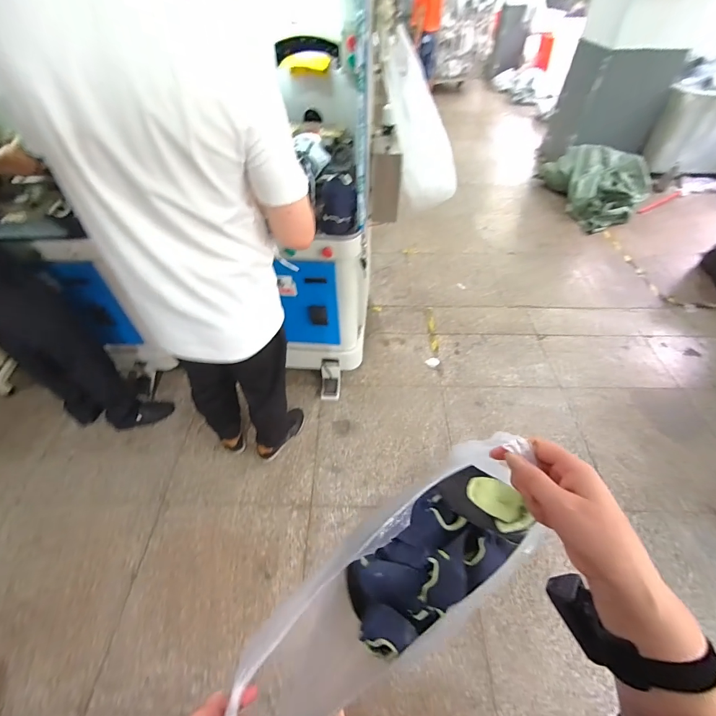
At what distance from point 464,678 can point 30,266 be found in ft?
6.587

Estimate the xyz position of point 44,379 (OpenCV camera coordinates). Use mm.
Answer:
(-1319, 92, 1484)

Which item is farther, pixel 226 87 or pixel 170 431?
pixel 170 431

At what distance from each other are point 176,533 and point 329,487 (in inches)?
23.77

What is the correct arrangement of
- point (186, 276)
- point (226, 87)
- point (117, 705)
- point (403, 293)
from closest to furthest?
point (226, 87)
point (186, 276)
point (117, 705)
point (403, 293)

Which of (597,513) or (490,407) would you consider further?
(490,407)

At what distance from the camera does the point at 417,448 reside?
157.9cm

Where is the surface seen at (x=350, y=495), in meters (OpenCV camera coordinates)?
(-0.029, 0.563, 1.442)

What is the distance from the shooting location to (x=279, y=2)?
45.46 inches

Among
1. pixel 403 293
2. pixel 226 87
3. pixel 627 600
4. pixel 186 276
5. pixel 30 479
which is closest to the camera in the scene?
pixel 627 600

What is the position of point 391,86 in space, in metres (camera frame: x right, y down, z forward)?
(0.134, -1.081, 1.404)

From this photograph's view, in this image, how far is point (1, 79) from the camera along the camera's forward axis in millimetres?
518

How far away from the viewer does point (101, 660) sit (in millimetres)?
1121

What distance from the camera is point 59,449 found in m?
1.530

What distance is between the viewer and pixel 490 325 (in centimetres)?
212.0

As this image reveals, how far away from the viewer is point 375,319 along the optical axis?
2209 mm

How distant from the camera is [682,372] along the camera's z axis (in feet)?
6.394

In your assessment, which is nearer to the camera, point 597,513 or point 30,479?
point 597,513

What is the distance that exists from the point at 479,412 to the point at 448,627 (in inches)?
35.19

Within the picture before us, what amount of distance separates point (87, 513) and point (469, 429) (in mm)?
1639

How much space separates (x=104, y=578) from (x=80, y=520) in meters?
0.257

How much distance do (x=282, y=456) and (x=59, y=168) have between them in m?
1.233

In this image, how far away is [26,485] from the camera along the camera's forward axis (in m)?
1.445
